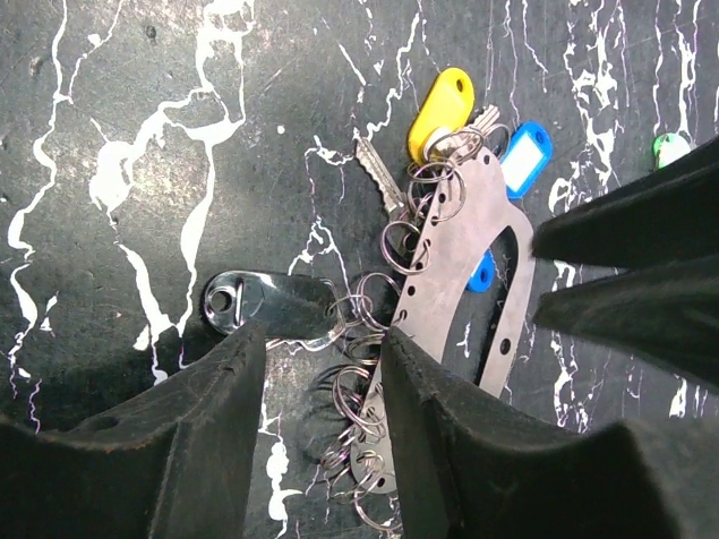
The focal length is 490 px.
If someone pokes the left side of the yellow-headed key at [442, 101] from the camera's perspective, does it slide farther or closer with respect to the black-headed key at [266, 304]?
Farther
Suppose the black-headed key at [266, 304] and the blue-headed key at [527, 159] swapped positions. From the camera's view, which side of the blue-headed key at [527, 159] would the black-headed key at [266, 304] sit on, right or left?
Right
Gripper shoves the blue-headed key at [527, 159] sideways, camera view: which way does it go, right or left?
Right
